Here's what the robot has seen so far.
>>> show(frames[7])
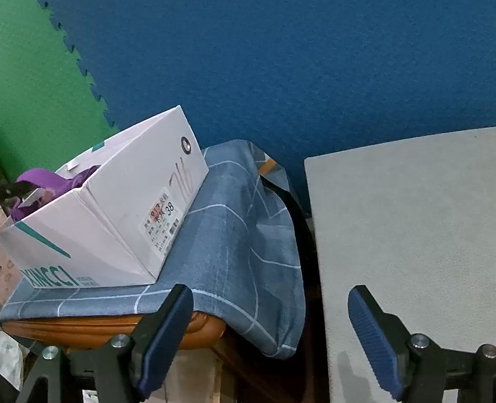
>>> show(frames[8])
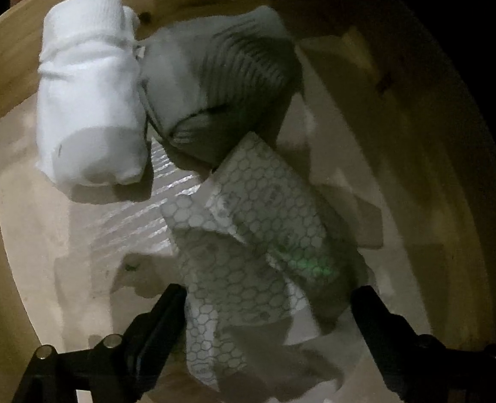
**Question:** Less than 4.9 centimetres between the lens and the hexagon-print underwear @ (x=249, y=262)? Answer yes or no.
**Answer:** no

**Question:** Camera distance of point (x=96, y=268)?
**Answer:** From the lens, point (x=96, y=268) is about 11.2 centimetres away.

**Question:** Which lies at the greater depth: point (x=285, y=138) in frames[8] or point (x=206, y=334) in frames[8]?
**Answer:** Of point (x=285, y=138) in frames[8] and point (x=206, y=334) in frames[8], the one farther from the camera is point (x=285, y=138) in frames[8].

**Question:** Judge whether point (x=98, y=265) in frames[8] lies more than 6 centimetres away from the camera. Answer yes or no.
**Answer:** yes

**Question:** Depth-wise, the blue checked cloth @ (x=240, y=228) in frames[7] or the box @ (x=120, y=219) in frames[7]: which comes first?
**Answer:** In the depth comparison of the blue checked cloth @ (x=240, y=228) in frames[7] and the box @ (x=120, y=219) in frames[7], the closer one is the box.

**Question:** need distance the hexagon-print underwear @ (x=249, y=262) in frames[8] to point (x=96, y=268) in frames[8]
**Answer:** The real-world distance between the hexagon-print underwear @ (x=249, y=262) in frames[8] and point (x=96, y=268) in frames[8] is approximately 7.7 centimetres.

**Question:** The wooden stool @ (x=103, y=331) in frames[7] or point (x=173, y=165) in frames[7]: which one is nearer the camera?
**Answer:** Between the wooden stool @ (x=103, y=331) in frames[7] and point (x=173, y=165) in frames[7], the one that comes first in depth is the wooden stool @ (x=103, y=331) in frames[7].

